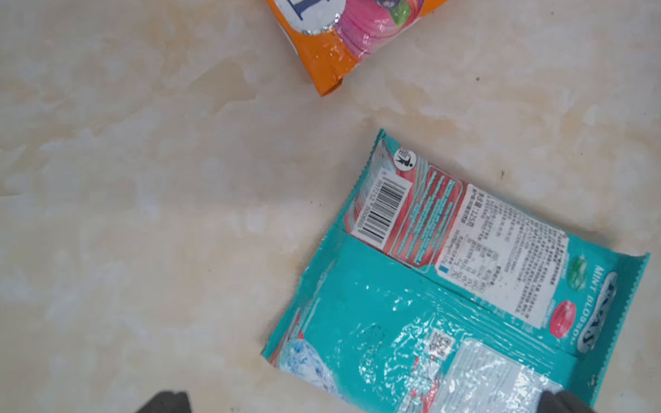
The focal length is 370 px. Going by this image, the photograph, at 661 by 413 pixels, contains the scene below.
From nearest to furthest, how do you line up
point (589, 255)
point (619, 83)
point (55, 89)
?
point (589, 255) → point (619, 83) → point (55, 89)

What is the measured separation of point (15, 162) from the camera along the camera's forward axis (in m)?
0.236

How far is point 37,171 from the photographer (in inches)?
9.24

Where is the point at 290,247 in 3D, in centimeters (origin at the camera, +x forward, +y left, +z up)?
(21.9, 2.2, -2.2)

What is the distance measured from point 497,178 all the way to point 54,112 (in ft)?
0.883

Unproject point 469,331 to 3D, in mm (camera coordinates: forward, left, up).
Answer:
(185, -70, -58)

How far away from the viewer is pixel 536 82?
21.4 cm

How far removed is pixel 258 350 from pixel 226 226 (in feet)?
0.222

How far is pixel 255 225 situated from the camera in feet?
0.727

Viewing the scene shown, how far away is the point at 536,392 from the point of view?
7.19 inches

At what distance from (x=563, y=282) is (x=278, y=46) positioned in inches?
7.92

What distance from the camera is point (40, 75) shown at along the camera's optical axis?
239mm

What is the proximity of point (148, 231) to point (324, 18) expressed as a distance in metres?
0.153

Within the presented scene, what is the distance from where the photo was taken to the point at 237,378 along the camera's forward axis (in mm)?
216

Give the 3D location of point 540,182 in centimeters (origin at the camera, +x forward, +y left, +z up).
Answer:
(21.0, -12.3, 1.3)

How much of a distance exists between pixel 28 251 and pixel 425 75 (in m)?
0.254

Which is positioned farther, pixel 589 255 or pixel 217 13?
pixel 217 13

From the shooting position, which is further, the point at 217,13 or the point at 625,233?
the point at 217,13

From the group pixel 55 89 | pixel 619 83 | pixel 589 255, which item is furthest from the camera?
pixel 55 89

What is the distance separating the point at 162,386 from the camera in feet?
0.719

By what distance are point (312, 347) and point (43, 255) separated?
16.7cm

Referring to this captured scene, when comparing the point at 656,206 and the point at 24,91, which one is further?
the point at 24,91

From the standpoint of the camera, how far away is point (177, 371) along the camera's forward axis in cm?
21.9
